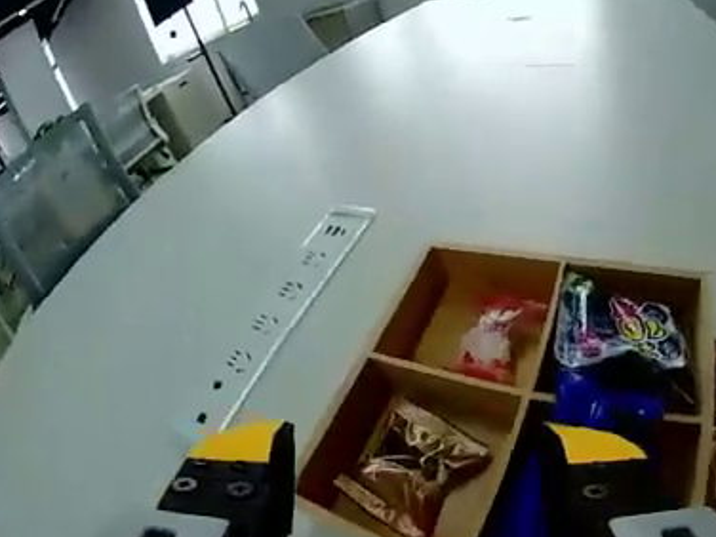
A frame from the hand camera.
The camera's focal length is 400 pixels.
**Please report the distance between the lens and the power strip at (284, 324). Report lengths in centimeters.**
The distance between the lens and the power strip at (284, 324) is 34.5 cm.

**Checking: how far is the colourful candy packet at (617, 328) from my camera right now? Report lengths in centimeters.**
The colourful candy packet at (617, 328) is at a depth of 18.4 cm.

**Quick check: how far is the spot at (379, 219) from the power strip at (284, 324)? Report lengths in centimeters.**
The distance separating the spot at (379, 219) and the power strip at (284, 324) is roughly 14.5 cm.

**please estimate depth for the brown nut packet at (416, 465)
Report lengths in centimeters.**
Measured from the camera, the brown nut packet at (416, 465) is 20.5 cm away.

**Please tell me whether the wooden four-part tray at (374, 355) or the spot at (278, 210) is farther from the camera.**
As for the wooden four-part tray at (374, 355) and the spot at (278, 210), the farther away is the spot at (278, 210).

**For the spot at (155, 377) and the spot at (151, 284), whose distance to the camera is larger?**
Comparing how far the spot at (155, 377) and the spot at (151, 284) are from the camera, the farther is the spot at (151, 284).

